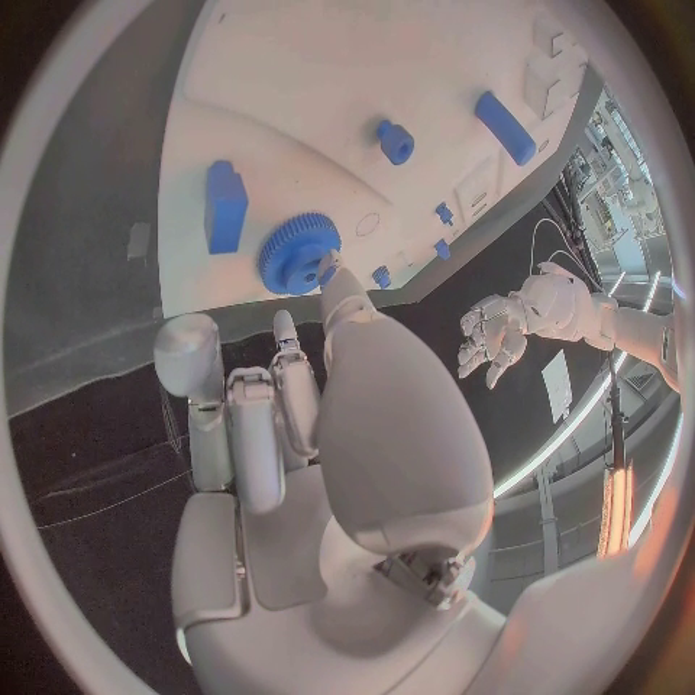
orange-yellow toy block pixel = Orange-yellow toy block not found.
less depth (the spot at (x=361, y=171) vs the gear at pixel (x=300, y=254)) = The spot at (x=361, y=171).
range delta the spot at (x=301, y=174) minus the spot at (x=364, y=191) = -0.033m.
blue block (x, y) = (x=225, y=207)
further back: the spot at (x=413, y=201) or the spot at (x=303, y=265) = The spot at (x=413, y=201).
